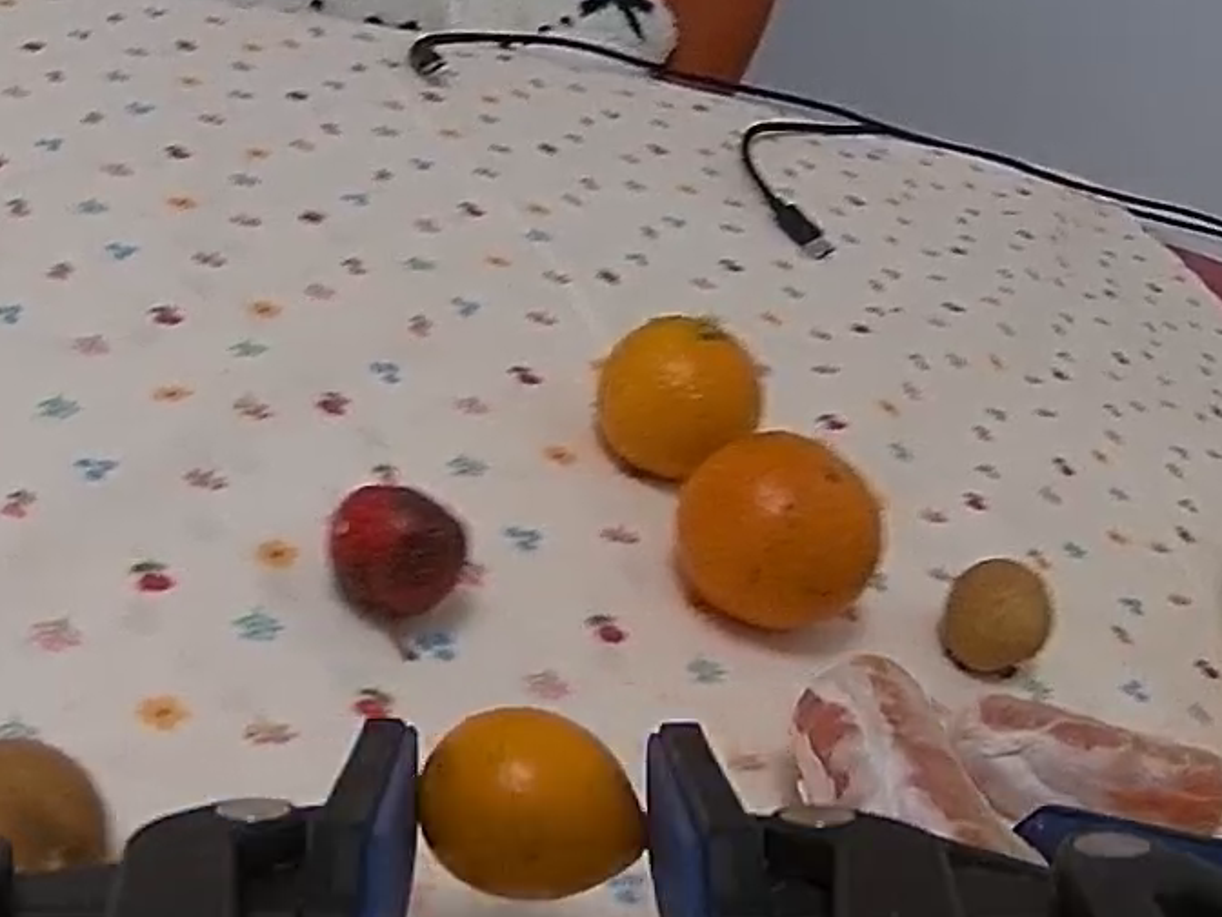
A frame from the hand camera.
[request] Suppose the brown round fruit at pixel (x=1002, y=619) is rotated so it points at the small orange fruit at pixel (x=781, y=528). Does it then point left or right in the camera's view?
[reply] left
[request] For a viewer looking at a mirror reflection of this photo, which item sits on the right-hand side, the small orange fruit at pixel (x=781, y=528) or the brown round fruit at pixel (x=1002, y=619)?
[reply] the small orange fruit
